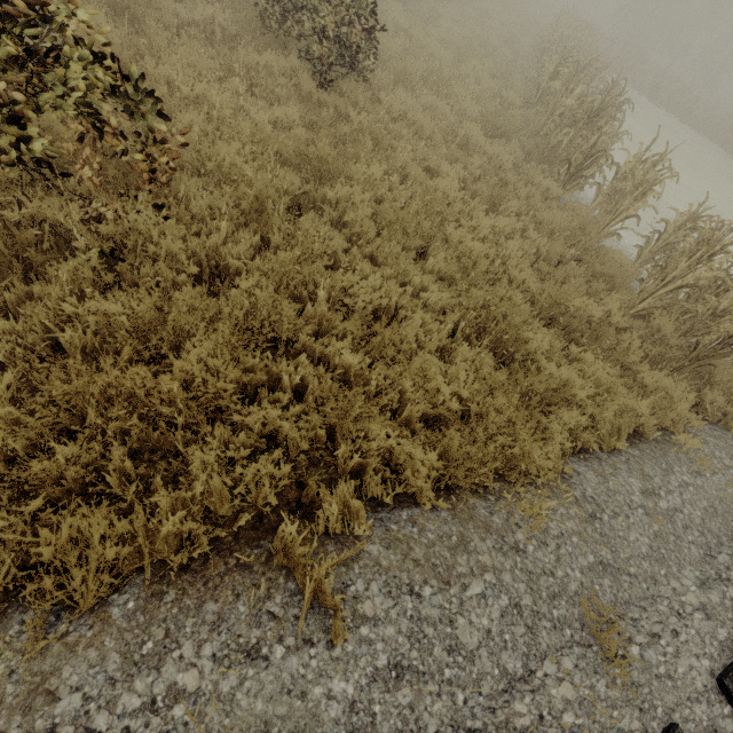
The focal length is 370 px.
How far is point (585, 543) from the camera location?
3.12 m

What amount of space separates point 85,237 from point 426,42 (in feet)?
40.1

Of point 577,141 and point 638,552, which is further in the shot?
point 577,141

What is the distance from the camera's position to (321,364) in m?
3.52

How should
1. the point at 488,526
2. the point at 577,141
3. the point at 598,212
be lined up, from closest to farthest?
1. the point at 488,526
2. the point at 577,141
3. the point at 598,212

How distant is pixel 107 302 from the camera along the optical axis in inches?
111

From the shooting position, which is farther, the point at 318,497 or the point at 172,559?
the point at 318,497

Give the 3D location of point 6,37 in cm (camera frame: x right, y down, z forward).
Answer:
(-206, -188, 210)

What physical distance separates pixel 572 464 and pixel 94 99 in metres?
5.15

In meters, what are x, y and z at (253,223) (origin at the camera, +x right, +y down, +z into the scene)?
(-1.29, -1.63, 4.19)

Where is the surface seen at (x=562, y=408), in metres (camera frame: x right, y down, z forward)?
(2.24, 0.48, 4.19)

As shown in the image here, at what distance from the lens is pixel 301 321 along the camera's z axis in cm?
362

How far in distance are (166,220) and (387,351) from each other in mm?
2406

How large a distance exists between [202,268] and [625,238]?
10.5 m

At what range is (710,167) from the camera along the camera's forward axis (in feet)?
79.3

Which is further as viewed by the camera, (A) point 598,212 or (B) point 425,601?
(A) point 598,212

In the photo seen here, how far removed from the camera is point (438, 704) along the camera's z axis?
213 cm

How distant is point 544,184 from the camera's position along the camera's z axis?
25.2ft

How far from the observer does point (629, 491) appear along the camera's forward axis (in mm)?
3666

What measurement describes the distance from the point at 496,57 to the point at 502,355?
15379 mm

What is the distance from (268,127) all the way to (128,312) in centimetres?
347

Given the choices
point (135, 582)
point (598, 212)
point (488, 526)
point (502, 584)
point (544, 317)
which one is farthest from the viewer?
point (598, 212)
